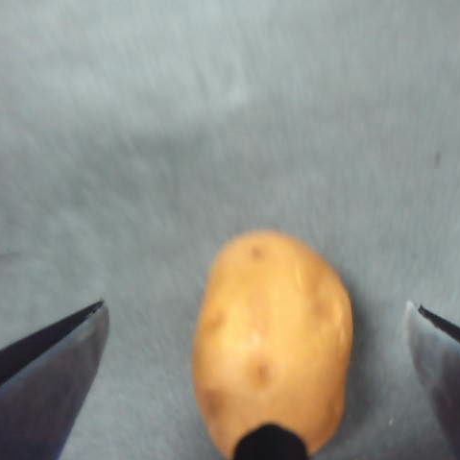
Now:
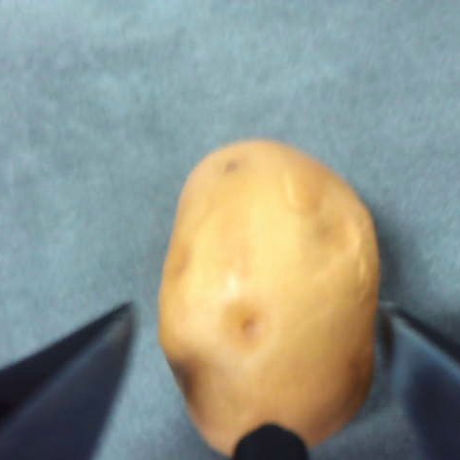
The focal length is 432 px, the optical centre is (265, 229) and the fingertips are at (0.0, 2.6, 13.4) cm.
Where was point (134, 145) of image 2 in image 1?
[159, 216]
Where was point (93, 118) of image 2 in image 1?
[126, 190]
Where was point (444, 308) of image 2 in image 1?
[386, 366]
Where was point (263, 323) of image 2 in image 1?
[274, 369]
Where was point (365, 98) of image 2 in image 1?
[338, 199]
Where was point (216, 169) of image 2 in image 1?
[245, 253]
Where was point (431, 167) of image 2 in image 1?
[383, 256]
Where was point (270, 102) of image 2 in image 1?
[267, 194]
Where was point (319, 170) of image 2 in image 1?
[318, 263]
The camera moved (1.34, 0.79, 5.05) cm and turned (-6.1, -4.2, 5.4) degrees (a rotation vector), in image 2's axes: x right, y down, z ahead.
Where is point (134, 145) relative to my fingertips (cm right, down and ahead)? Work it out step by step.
Same point in image 1: (159, 216)
Lens distortion: small
Corrected for the turn = (159, 216) rotated by (6.1, 4.2, -5.4) degrees = (188, 179)
Disparity in x = 188 - 134 = 54 px
Pixels from centre = 188 - 265 = -77 px
Depth = (focal length * move right - pixels from centre * move ahead) / disparity = (432 * 1.34 - (-77) * 5.05) / 54 = (578.88 - (-388.85)) / 54 = 967.73 / 54 = 17.9 cm
Right of the camera = (x - centre x) * depth / focal length = (134 - 265) * 17.9 / 432 = -5.4 cm
Down from the camera = (y - centre y) * depth / focal length = (145 - 229) * 17.9 / 432 = -3.5 cm
From the fingertips = (right, down, depth) - fingertips = (-5.4, -3.5, 17.9) - (0.0, 2.6, 13.4) = (-5.4, -6.1, 4.5) cm
Would the fingertips close on that exact spot? no
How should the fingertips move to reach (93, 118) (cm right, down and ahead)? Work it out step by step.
Same point in image 1: (126, 190)
Lens distortion: small
Corrected for the turn = (126, 190) rotated by (6.1, 4.2, -5.4) degrees = (153, 156)
Disparity in x = 153 - 93 = 60 px
Pixels from centre = 153 - 265 = -112 px
Depth = (focal length * move right - pixels from centre * move ahead) / disparity = (432 * 1.34 - (-112) * 5.05) / 60 = (578.88 - (-565.6)) / 60 = 1144.48 / 60 = 19.1 cm
Right of the camera = (x - centre x) * depth / focal length = (93 - 265) * 19.1 / 432 = -7.6 cm
Down from the camera = (y - centre y) * depth / focal length = (118 - 229) * 19.1 / 432 = -4.9 cm
From the fingertips = (right, down, depth) - fingertips = (-7.6, -4.9, 19.1) - (0.0, 2.6, 13.4) = (-7.6, -7.5, 5.7) cm
Would the fingertips close on that exact spot? no
